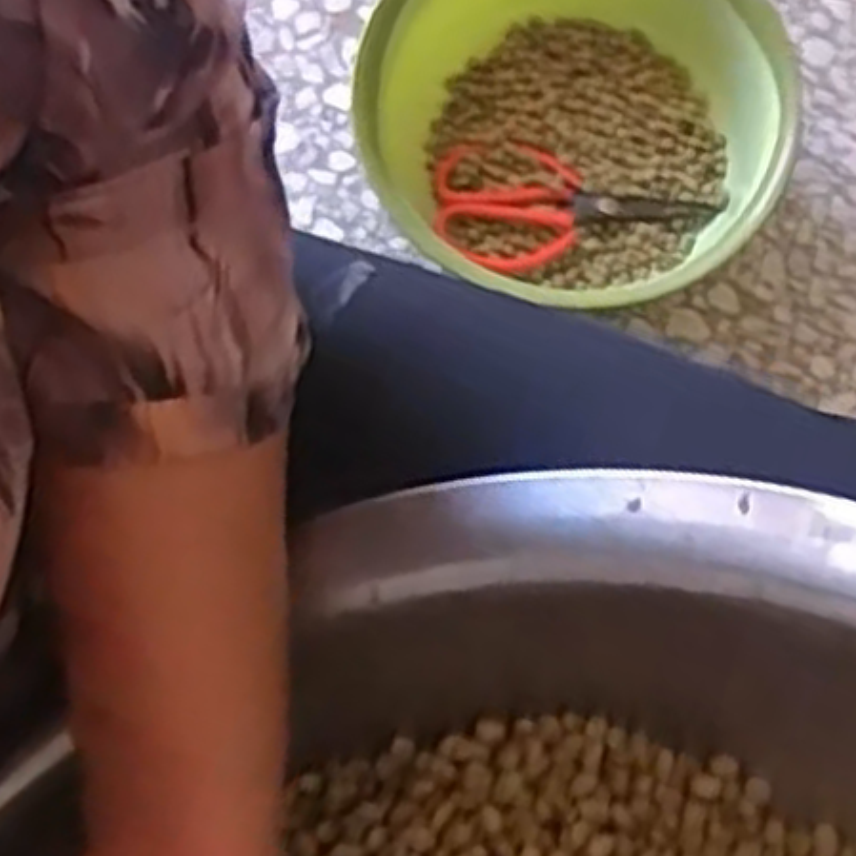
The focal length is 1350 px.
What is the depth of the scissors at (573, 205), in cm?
88.5
